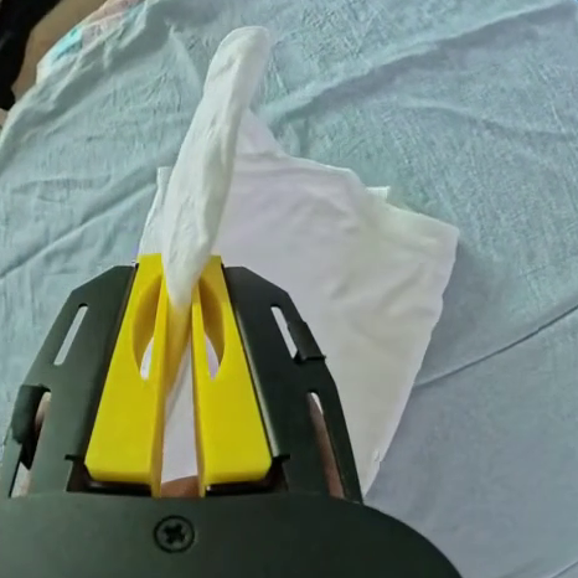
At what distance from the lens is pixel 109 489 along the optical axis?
5.4cm

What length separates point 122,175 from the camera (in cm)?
37.6

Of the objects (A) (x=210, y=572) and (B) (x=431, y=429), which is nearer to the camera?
(A) (x=210, y=572)

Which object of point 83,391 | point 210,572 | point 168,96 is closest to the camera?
point 210,572

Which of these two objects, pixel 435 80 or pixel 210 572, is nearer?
pixel 210 572

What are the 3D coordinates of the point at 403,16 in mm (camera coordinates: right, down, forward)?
(163, -315, 340)

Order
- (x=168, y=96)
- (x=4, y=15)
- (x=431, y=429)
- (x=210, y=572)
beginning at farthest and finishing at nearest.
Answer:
(x=4, y=15), (x=168, y=96), (x=431, y=429), (x=210, y=572)

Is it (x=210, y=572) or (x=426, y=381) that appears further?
(x=426, y=381)

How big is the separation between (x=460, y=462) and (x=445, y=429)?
37mm

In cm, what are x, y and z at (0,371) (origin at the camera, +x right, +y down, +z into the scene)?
(-42.2, 13.4, 38.8)

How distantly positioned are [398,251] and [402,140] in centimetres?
11.5

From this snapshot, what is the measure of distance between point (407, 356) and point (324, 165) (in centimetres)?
19.6

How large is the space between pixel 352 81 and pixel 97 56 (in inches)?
14.90

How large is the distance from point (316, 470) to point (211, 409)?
2.5 centimetres

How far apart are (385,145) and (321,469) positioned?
1.102 feet

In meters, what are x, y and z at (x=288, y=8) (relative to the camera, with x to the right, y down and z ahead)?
(0.025, -0.354, 0.363)

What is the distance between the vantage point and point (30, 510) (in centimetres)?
3.8

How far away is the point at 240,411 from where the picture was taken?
72 mm

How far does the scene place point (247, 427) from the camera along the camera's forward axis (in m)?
0.069

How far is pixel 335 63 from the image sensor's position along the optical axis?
349mm

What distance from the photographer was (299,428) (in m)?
0.071

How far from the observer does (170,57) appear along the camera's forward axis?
382 mm

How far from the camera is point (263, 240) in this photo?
1.097 ft
